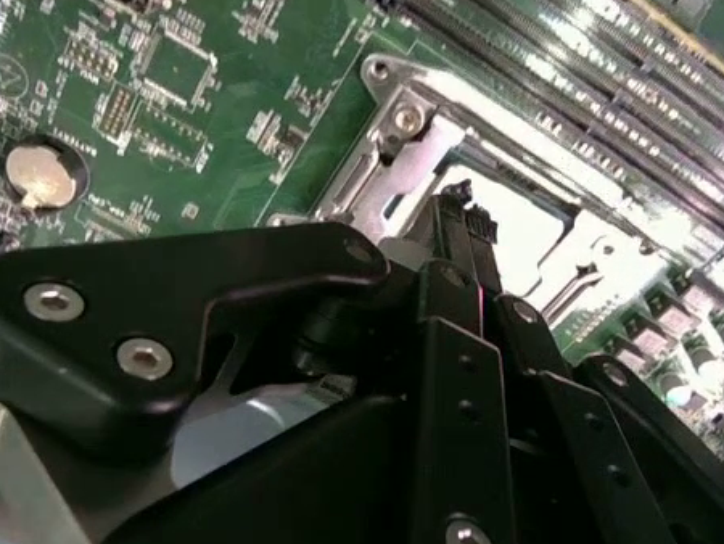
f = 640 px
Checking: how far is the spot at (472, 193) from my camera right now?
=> 0.173 m
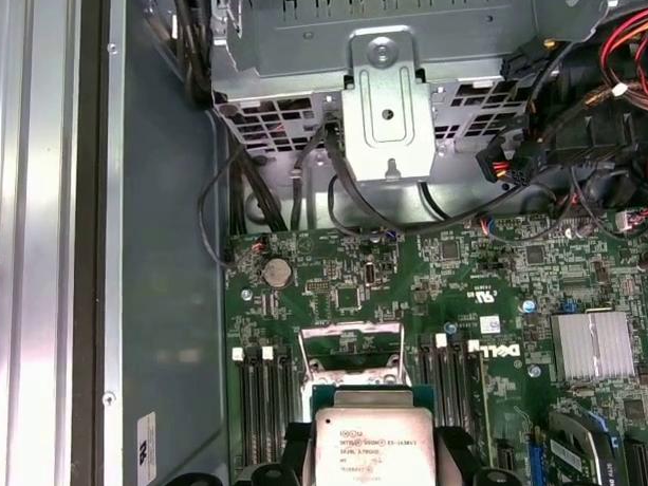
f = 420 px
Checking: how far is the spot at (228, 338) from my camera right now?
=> 0.294 m
